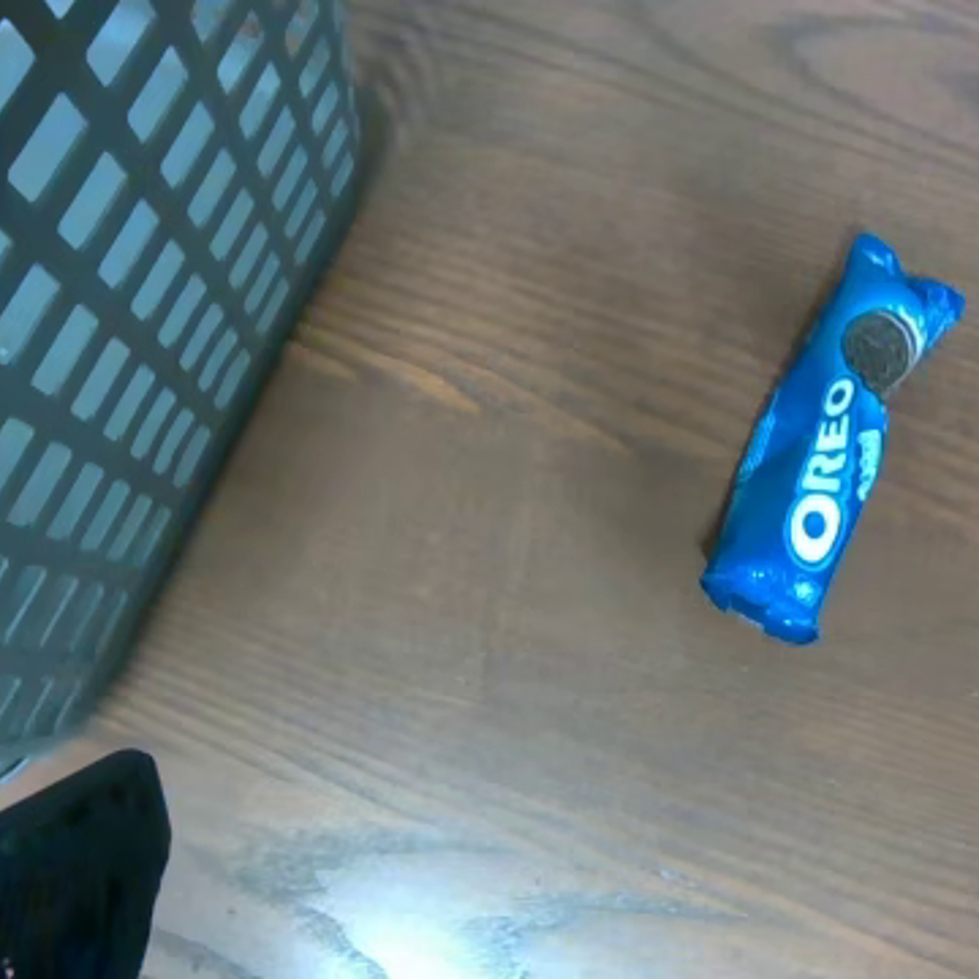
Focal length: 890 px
the blue Oreo pack left-right offset relative to the gripper:
10.1 cm right
forward distance from fingertips along the gripper's pointing direction to the blue Oreo pack:
28.2 cm
